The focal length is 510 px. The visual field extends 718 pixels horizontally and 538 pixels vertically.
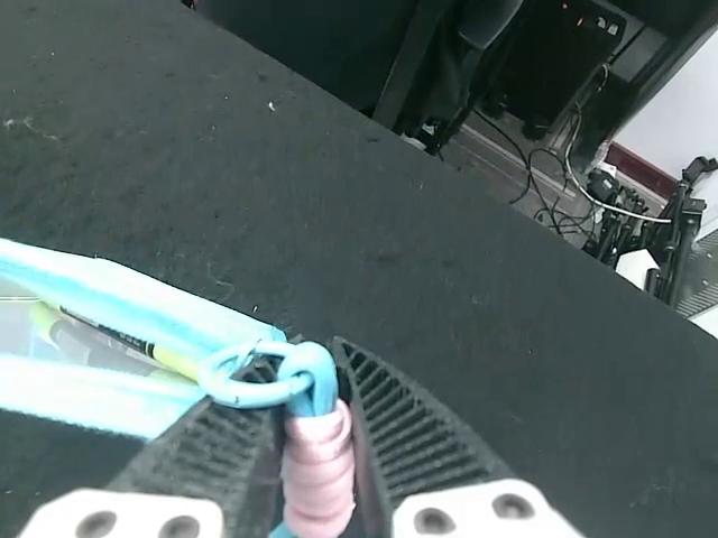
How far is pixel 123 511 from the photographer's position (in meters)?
0.072

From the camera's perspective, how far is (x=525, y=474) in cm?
31.8

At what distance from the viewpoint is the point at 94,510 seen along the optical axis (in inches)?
2.84

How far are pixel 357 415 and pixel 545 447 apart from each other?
272 millimetres

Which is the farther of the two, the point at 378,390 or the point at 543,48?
the point at 543,48

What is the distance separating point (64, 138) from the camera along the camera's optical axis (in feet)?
1.177

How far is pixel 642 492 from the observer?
328mm

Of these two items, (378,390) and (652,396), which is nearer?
(378,390)

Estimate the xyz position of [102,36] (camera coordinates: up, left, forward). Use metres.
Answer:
(0.184, 0.202, 0.412)

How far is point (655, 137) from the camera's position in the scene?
1381 mm

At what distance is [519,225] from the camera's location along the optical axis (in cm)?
41.2

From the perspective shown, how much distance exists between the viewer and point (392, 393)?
107mm

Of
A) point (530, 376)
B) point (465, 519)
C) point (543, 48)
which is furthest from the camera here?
point (543, 48)

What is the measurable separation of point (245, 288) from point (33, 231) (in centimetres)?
13.6

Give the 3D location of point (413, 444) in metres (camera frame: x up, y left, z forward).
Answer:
(-0.033, -0.011, 0.092)

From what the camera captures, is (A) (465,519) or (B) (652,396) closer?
(A) (465,519)

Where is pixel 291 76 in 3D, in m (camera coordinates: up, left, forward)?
(0.161, 0.053, 0.436)

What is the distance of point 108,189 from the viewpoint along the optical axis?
34.7 centimetres

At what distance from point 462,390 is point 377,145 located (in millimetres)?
207

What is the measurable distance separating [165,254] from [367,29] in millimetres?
470

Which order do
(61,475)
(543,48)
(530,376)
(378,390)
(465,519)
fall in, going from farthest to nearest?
(543,48), (530,376), (61,475), (378,390), (465,519)

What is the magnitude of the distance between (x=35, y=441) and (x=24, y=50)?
0.966 ft

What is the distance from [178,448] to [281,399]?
22 mm
